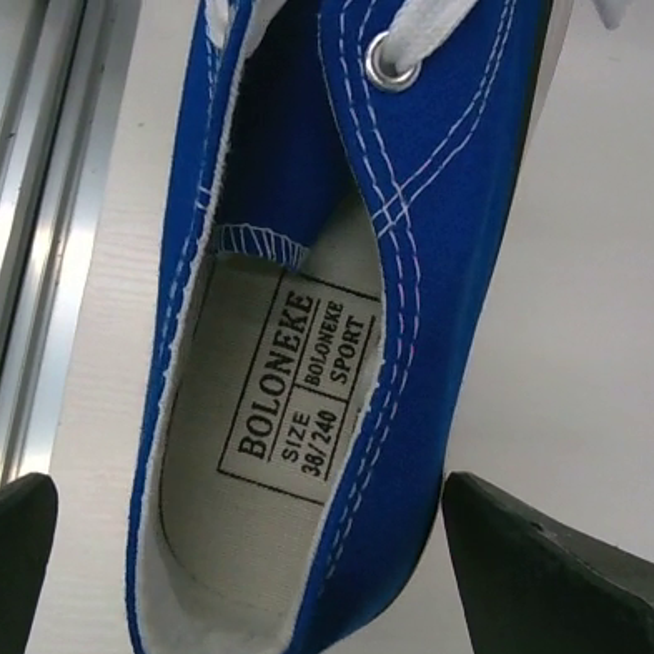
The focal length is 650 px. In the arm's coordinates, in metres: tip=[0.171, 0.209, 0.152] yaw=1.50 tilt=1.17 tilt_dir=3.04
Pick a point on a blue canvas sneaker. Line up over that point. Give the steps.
Blue canvas sneaker: at (351, 133)
Spot straight below the gripper: (248, 493)
Gap right in the picture ≈ 0.012 m
Gap up in the picture ≈ 0.045 m
Picture right, in the arm's axes = (cos(yaw), sin(yaw)) = (cos(1.50), sin(1.50)) = (0.071, 0.997)
Picture up, in the arm's axes = (-sin(yaw), cos(yaw)) = (-0.997, 0.071)
Move = gap right * picture right + gap up * picture up = 0.012 * (0.071, 0.997) + 0.045 * (-0.997, 0.071) = (-0.044, 0.015) m
Goal = tip + move = (0.171, 0.209) + (-0.044, 0.015) = (0.127, 0.224) m
Distance to move = sqrt((-0.044)^2 + 0.015^2) = 0.046 m
Lined up before moving (within 0.02 m)? 0.046 >= 0.02, so no
